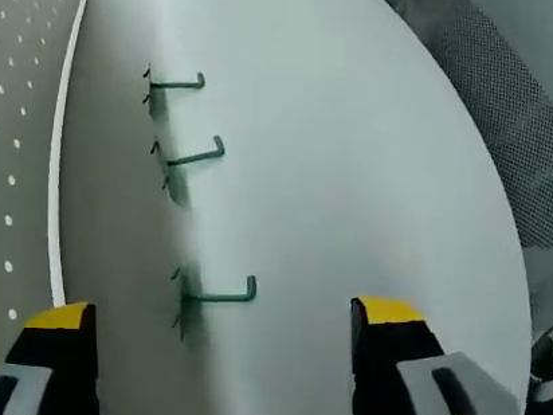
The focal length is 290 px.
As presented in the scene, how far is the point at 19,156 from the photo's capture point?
4.58 inches

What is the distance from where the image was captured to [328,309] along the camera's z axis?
0.519ft

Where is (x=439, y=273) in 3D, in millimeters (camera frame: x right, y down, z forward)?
(115, 48, 170)

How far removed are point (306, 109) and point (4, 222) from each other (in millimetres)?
206

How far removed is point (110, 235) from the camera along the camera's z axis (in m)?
0.155

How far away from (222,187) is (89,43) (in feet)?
0.684

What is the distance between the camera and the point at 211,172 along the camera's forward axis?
0.569 feet

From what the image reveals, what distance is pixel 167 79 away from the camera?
0.191 meters

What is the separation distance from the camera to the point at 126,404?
12.6 centimetres

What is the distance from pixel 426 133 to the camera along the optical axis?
20.0 cm

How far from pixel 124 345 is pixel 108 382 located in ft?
0.099

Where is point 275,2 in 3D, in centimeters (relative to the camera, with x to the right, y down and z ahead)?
(0.9, -20.3, 23.2)

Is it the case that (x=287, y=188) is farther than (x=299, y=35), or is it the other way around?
(x=299, y=35)

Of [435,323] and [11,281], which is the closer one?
[11,281]

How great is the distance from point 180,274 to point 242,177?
70 millimetres

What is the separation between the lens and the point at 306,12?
230 millimetres

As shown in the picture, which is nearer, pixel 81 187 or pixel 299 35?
pixel 81 187
